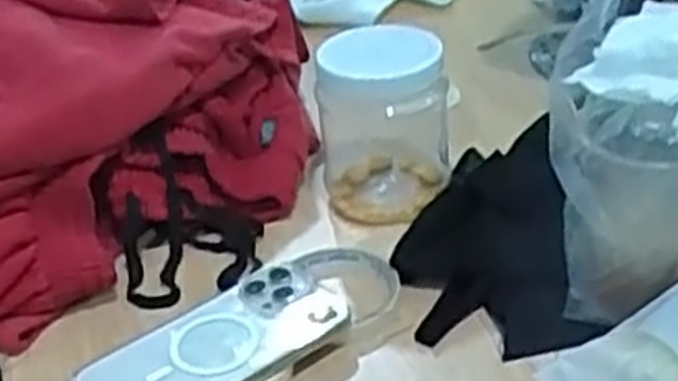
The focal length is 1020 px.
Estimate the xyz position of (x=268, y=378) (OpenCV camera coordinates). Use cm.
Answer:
(-4.2, 11.2, 61.4)

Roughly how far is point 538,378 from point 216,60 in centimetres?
34.9

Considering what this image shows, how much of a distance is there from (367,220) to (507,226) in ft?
0.38

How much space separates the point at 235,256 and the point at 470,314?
180 mm

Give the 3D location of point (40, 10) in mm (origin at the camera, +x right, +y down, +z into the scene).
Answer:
(-215, -130, 733)

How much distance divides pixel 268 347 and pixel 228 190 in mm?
169

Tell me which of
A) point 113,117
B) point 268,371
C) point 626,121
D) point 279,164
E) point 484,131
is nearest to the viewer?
point 626,121

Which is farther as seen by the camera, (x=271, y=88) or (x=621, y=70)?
(x=271, y=88)

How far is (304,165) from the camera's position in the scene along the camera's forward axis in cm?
80.7

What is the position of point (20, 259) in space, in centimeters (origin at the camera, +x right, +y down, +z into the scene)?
(-20.4, 4.4, 66.0)

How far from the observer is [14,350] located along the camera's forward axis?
66.9 cm

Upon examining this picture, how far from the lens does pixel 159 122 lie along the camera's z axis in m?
0.73

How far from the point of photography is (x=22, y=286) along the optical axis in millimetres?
660

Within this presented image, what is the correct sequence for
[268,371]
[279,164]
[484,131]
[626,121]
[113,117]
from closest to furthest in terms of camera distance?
[626,121]
[268,371]
[113,117]
[279,164]
[484,131]

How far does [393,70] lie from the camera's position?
69.7 cm

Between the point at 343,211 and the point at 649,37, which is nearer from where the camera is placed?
the point at 649,37

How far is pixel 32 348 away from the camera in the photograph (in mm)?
663

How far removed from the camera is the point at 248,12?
2.640 ft

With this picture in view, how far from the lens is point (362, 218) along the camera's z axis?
761 millimetres

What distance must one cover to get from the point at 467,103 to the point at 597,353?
392mm

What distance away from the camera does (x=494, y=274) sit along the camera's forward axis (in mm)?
669

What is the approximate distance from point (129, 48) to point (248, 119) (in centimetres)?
10.2
